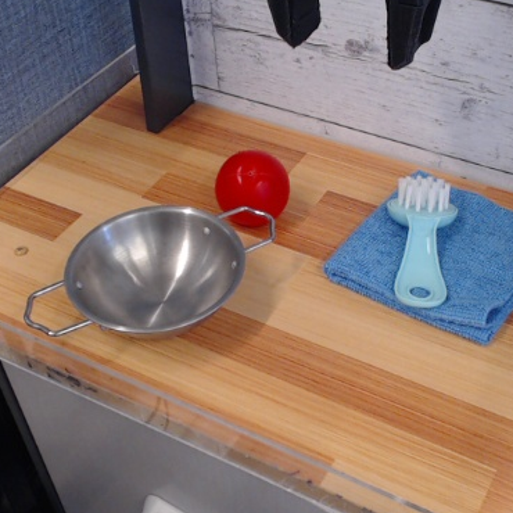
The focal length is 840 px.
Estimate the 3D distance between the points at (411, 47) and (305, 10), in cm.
6.2
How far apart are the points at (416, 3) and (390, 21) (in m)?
0.02
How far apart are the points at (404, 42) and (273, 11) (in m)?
0.07
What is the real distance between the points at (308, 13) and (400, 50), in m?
0.06
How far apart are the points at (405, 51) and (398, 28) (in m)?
0.01
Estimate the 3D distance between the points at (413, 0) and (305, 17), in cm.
7.1
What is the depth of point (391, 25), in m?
0.36
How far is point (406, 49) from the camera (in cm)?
36.8
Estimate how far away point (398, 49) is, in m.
0.37
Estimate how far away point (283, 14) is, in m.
0.39
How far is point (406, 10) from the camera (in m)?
0.35
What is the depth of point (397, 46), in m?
0.37
